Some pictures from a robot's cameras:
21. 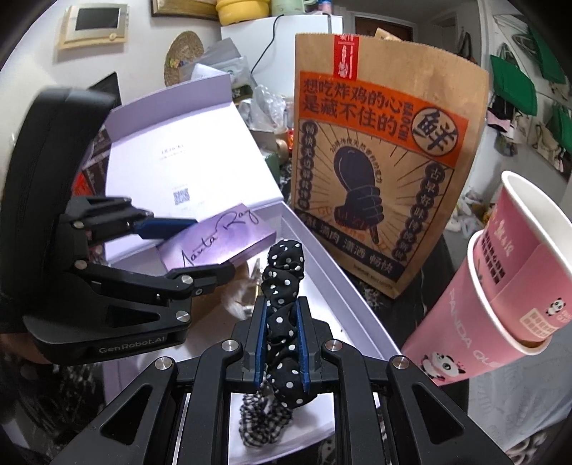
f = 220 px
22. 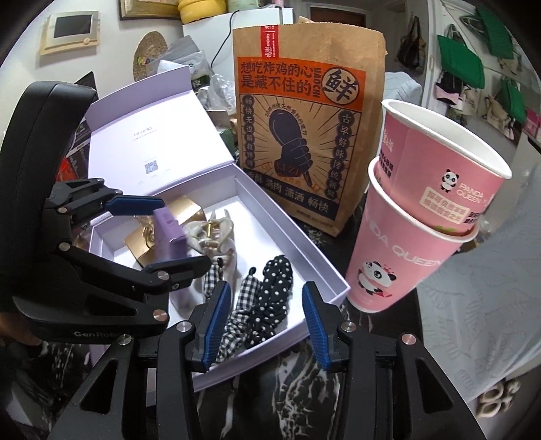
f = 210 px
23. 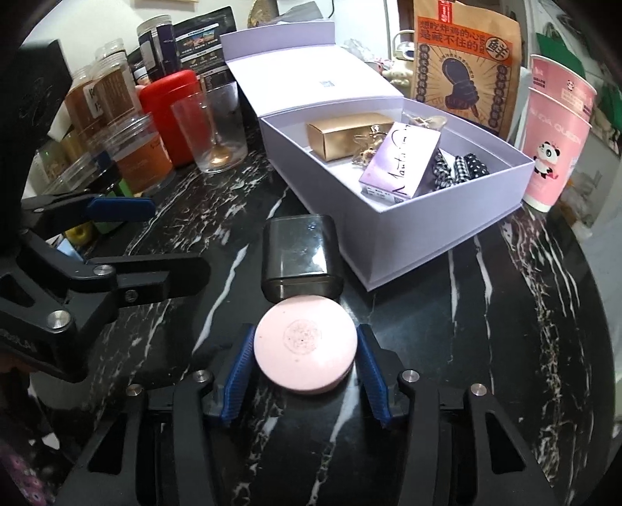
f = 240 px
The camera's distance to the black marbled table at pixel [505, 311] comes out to 0.12 m.
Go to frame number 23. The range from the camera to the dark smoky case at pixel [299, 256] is 0.12 m.
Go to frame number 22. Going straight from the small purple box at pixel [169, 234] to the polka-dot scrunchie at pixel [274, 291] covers 0.10 m.
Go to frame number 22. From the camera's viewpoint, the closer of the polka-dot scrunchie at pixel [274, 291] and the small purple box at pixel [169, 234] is the small purple box.
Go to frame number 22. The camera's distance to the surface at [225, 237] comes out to 0.19 m.
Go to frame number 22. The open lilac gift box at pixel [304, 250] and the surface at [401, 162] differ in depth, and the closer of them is the surface at [401, 162].
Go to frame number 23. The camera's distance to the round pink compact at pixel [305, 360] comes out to 0.10 m.
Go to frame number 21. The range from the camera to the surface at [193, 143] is 0.26 m.
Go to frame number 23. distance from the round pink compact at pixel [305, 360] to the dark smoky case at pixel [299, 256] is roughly 0.05 m
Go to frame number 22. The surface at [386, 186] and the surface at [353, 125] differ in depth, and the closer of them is the surface at [386, 186].
